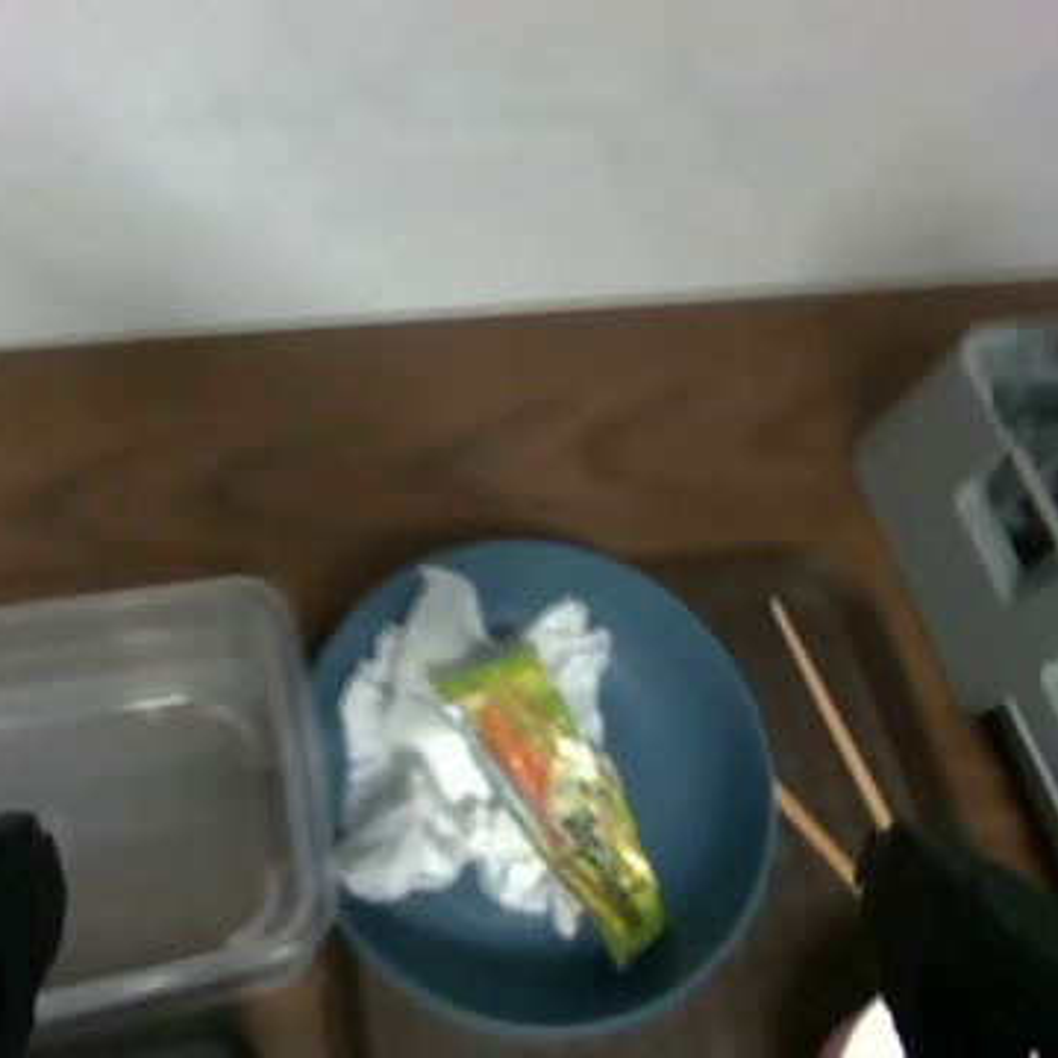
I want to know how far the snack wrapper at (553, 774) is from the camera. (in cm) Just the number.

41.0

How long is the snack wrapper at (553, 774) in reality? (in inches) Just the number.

5.2

